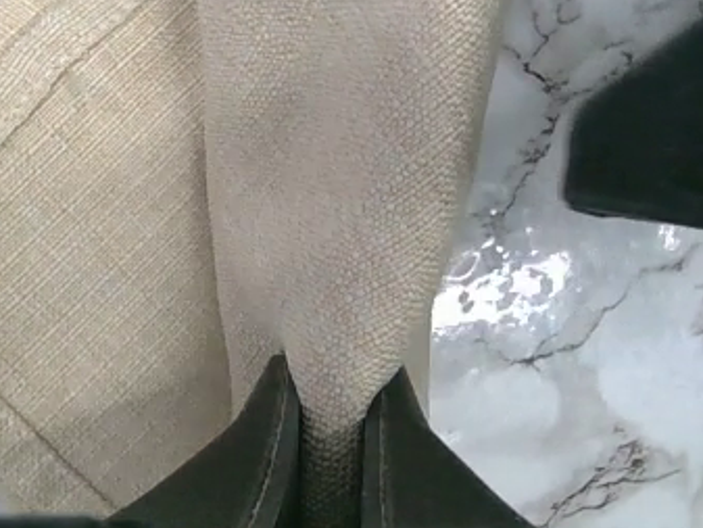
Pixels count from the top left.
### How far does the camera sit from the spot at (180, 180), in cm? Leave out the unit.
15.5

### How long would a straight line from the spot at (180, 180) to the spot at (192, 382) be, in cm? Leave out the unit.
3.9

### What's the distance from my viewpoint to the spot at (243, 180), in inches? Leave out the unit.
5.3

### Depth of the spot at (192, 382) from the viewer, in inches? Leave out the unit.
6.2

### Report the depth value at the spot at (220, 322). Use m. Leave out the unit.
0.158

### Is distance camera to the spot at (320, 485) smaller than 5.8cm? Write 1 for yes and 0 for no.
0

